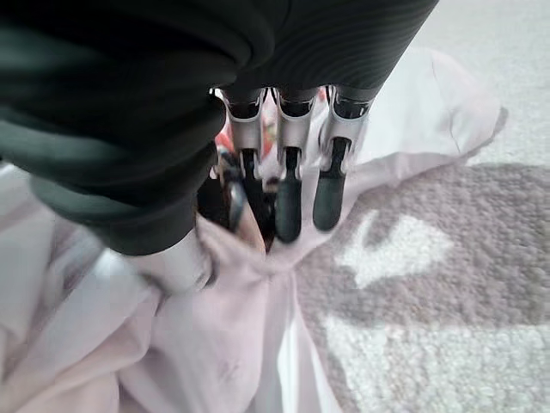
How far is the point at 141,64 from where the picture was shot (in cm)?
4.9

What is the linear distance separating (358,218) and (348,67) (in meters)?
0.12

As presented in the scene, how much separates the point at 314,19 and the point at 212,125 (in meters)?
0.03

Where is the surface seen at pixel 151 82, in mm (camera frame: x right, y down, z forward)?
(-21, -26, 51)

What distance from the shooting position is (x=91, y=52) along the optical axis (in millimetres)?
45

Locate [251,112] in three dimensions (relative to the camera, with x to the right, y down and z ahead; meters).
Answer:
(-0.005, -0.051, 0.129)

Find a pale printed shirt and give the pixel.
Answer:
[412, 129]

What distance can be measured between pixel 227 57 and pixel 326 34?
0.085 ft

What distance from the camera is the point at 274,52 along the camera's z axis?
70 mm

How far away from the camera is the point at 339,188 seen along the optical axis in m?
0.14

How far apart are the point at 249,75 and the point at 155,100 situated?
0.04 m

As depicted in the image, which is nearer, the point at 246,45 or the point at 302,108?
the point at 246,45

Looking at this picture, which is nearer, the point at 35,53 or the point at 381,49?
the point at 35,53

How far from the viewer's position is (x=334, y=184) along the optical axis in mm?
143

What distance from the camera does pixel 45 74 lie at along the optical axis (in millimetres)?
45

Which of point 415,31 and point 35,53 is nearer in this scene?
point 35,53

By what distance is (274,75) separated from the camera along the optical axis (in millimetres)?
80

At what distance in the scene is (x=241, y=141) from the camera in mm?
142
